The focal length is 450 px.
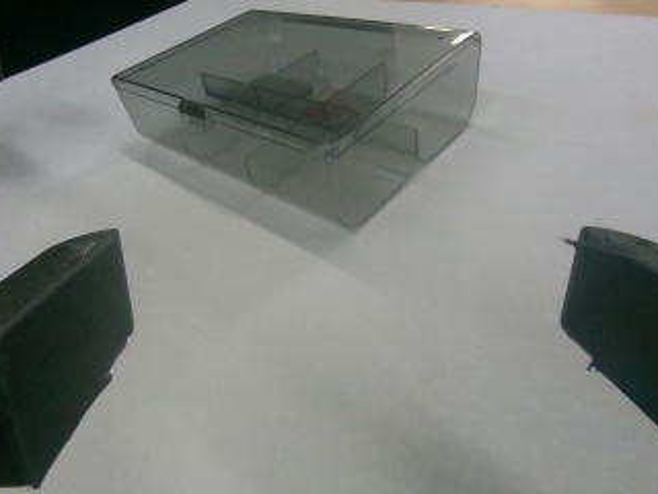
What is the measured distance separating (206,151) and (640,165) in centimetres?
21.7

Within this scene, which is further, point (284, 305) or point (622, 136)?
point (622, 136)

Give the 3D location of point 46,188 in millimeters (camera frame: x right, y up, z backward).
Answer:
(-185, 38, -285)

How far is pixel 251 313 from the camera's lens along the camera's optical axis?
0.183 meters

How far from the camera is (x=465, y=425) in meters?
0.138

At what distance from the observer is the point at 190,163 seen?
0.279 m

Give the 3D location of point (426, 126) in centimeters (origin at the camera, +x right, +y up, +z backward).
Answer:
(4.8, 5.9, -22.2)

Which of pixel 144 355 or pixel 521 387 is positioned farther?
pixel 144 355

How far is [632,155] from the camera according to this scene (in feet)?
0.721

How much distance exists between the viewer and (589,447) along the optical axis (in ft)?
0.421

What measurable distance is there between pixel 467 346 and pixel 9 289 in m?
0.136

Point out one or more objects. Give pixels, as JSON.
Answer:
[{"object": "box", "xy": [309, 114]}]

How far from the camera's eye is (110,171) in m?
0.286

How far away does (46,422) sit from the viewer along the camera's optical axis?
6.4 centimetres

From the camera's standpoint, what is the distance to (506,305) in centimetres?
16.8

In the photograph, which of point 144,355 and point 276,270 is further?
point 276,270

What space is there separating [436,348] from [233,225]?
120 millimetres

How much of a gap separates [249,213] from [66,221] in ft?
0.372
